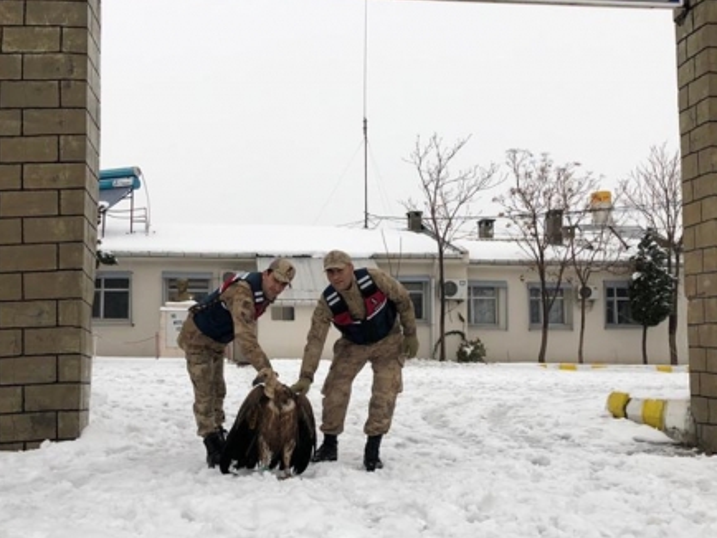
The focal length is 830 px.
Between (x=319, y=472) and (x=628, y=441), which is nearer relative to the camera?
(x=319, y=472)

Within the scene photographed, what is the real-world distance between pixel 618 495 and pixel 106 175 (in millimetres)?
22002

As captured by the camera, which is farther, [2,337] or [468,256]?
[468,256]

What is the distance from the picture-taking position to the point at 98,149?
6.77 m

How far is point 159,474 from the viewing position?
18.1ft

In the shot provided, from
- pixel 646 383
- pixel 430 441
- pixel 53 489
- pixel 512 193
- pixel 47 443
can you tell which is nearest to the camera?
pixel 53 489

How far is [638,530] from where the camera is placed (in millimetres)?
4357

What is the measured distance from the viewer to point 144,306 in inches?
885

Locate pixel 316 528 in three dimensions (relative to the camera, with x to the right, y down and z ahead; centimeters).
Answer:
(-22, 134, 424)

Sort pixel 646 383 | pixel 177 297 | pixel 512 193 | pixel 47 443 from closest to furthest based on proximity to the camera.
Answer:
pixel 47 443 < pixel 646 383 < pixel 177 297 < pixel 512 193

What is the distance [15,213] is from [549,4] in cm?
463

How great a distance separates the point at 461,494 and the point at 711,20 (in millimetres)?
4346

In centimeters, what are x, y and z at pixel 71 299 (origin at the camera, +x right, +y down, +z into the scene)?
(-213, 23, 614)

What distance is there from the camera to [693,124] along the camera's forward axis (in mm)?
6879

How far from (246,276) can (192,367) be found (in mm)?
805

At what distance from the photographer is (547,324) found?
972 inches

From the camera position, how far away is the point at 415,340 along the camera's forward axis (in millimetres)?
6195

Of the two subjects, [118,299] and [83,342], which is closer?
[83,342]

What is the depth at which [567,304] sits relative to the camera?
2559 cm

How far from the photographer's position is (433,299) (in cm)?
2399

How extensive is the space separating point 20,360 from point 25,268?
2.24ft

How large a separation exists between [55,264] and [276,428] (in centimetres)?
212

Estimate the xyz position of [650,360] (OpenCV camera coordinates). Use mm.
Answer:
(8836, 2788, 25252)
